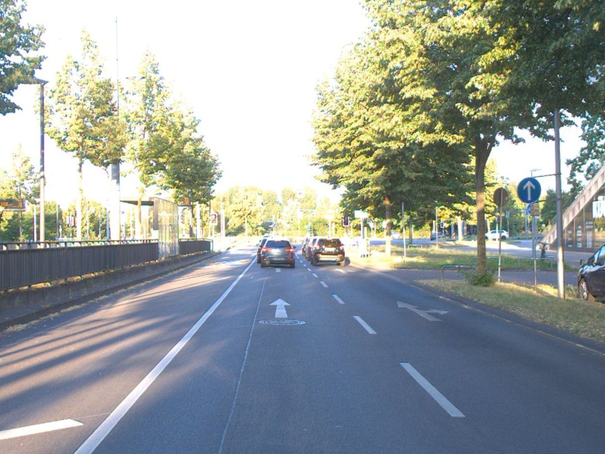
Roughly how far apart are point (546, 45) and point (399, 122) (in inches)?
298

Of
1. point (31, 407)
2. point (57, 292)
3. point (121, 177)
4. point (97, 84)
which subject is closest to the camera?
point (31, 407)

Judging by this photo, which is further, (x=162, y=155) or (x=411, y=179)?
(x=411, y=179)

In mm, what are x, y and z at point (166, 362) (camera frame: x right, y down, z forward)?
(-1686, 1592, 9665)

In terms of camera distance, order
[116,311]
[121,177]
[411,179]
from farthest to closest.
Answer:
1. [411,179]
2. [121,177]
3. [116,311]

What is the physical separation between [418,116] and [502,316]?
608 centimetres

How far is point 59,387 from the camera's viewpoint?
26.6 ft

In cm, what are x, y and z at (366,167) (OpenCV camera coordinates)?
(342, -306, 4208)

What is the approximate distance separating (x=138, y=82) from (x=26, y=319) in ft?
51.5

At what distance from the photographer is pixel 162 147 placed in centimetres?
3220

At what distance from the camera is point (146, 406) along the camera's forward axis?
23.2 feet

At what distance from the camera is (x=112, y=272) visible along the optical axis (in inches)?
961

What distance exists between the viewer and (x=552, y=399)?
771cm

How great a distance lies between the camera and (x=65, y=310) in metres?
16.1

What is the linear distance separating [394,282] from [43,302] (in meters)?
13.8

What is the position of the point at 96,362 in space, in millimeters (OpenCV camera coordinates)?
(-2560, 1595, 9672)

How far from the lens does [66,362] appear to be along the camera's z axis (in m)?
9.61

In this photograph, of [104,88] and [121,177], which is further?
[121,177]

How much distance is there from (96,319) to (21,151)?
40.7 m

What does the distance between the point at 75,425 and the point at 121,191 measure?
22167mm

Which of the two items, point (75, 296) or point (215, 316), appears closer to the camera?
point (215, 316)

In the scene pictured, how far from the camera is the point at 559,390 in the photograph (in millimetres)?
8161

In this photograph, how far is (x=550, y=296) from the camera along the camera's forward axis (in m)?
20.0
